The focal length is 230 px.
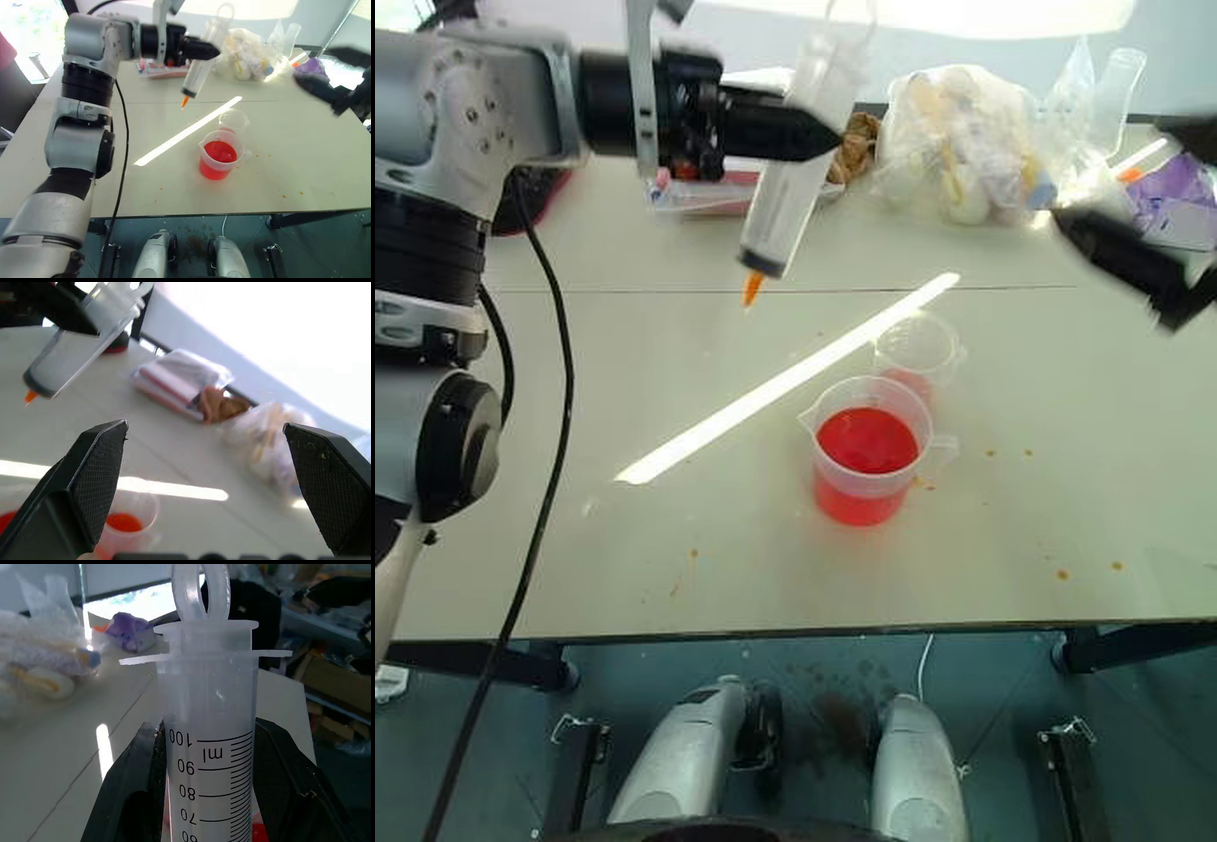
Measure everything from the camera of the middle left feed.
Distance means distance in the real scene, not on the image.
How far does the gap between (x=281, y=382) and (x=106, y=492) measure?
0.889 metres

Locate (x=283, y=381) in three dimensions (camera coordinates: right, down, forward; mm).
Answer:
(379, -147, 850)

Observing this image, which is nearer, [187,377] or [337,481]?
[337,481]

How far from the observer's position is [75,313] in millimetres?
181

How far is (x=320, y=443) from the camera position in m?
0.077

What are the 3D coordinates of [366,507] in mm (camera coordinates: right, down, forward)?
(47, 22, 58)

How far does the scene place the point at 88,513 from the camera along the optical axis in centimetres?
6.5

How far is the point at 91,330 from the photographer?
0.191 m

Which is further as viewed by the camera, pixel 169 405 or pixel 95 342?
pixel 169 405

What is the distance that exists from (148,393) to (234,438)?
10.54 inches

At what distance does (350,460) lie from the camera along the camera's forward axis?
0.216ft

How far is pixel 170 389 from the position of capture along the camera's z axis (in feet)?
1.928

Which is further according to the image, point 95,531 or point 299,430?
point 299,430

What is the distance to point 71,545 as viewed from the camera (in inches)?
2.38

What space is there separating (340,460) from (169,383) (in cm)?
55.8

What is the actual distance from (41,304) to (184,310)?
2.967ft

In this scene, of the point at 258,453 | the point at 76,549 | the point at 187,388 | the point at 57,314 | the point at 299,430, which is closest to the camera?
the point at 76,549

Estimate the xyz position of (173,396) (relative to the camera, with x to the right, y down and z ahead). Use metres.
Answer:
(-0.022, -0.061, 0.588)

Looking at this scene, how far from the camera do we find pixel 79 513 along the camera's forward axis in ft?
0.199

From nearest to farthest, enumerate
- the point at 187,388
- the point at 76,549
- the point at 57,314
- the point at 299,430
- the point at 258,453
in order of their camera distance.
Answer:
the point at 76,549 → the point at 299,430 → the point at 57,314 → the point at 258,453 → the point at 187,388

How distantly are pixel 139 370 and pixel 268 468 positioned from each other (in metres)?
0.400

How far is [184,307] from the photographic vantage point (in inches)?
38.69

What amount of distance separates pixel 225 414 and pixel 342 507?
22.48 inches
